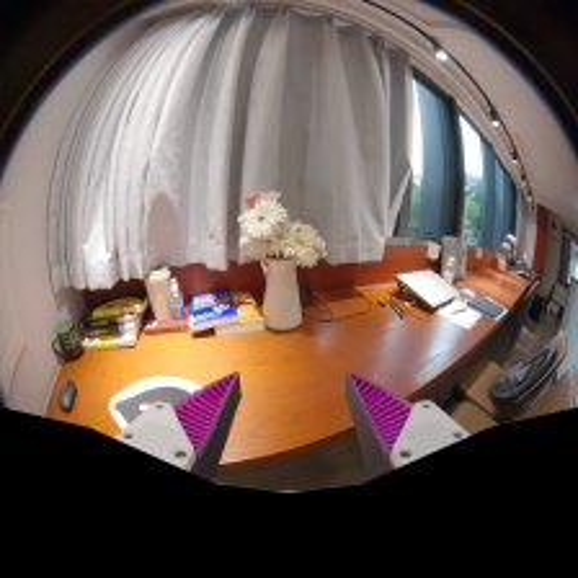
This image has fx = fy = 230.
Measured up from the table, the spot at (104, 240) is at 0.31 m.
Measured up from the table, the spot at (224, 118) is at 0.62 m.
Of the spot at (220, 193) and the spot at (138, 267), the spot at (138, 267) is lower.
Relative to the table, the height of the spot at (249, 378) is 0.00 m.
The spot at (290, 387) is 0.00 m above the table.
